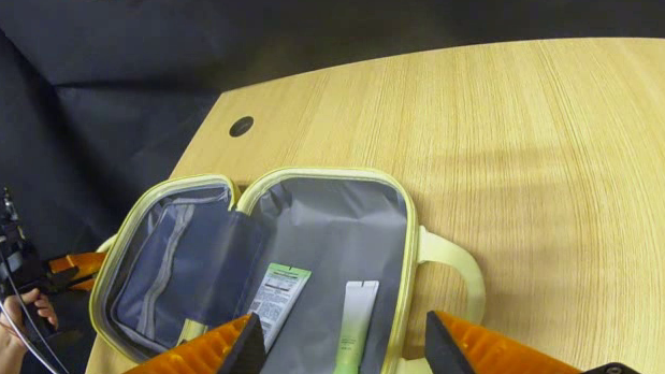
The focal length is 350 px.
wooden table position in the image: (589,209)
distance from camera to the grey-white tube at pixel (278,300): 348 mm
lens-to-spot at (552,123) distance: 365 mm
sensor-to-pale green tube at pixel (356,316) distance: 309 mm
